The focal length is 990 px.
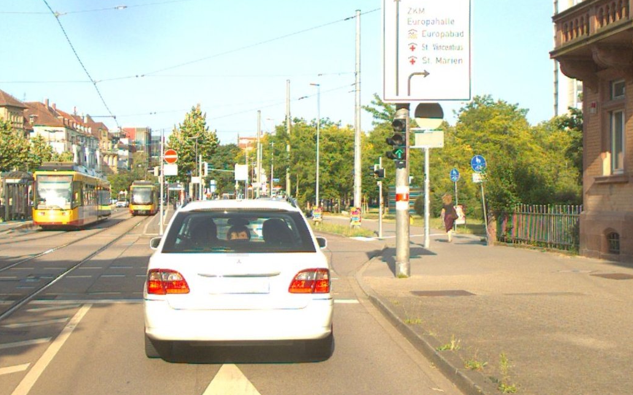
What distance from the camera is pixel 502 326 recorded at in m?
10.9

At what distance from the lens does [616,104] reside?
2313cm

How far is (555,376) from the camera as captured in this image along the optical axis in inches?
310

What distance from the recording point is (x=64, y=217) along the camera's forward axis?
5016 cm

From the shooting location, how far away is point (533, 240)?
28543mm

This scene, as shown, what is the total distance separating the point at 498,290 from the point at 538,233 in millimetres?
14950

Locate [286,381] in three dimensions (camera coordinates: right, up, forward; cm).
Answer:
(-26, -149, 837)

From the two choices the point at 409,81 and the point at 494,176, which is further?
the point at 494,176

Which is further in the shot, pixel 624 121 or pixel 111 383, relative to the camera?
pixel 624 121

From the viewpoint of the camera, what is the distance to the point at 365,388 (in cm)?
812

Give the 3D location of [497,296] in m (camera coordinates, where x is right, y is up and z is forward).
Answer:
(2.60, -1.37, 14.37)

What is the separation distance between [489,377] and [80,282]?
38.5 feet

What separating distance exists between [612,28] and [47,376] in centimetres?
1559

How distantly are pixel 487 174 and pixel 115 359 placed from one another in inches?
1087

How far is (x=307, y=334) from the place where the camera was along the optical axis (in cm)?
832

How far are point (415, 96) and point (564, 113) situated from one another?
136 feet

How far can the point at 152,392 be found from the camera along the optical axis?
25.9 ft

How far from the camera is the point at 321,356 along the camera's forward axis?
9.13 m

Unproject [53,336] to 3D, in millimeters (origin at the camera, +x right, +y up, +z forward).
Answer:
(-2944, -1484, 10990)

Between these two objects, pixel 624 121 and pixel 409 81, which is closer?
pixel 409 81

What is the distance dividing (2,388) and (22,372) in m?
0.75

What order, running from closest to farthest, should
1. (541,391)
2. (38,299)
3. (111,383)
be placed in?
(541,391)
(111,383)
(38,299)

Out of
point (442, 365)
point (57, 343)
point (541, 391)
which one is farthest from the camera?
point (57, 343)
